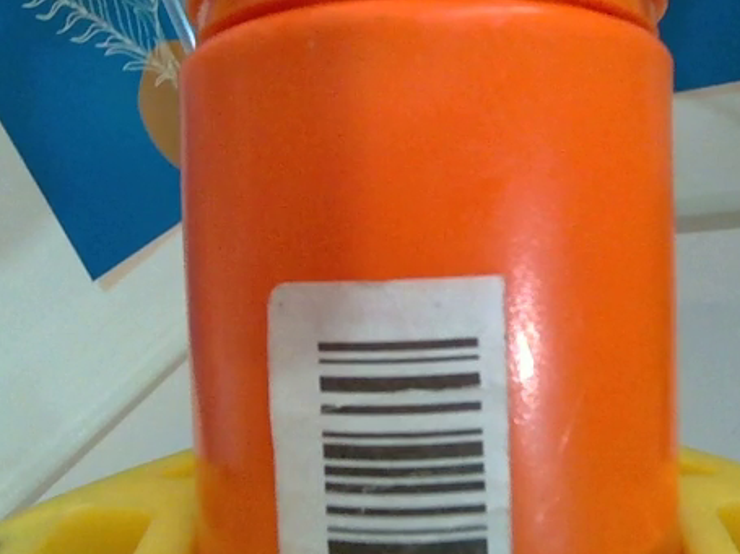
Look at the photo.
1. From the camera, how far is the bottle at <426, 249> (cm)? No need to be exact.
5 cm from the camera.
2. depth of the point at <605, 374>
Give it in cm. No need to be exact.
That's 6 cm.
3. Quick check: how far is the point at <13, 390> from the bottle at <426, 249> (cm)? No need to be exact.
Estimated: 65 cm.
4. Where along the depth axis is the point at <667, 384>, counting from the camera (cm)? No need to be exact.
Its depth is about 6 cm.
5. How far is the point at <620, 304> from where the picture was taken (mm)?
56 mm or so.
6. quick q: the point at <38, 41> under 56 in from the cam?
yes
